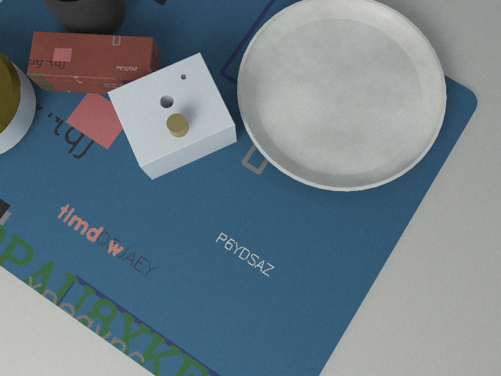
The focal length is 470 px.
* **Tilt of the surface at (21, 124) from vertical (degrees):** 0
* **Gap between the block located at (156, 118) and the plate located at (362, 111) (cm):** 0.9
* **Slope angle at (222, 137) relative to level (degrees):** 90
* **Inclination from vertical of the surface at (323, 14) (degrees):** 67
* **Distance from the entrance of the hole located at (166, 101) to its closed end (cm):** 1.6
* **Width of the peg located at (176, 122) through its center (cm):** 1.4
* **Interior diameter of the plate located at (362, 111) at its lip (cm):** 15.9
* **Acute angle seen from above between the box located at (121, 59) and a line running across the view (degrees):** 3
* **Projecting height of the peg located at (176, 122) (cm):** 1.1
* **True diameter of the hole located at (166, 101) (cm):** 1.0
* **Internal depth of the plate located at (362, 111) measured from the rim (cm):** 1.1
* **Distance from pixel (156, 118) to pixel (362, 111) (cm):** 16.2
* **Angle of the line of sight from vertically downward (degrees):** 11
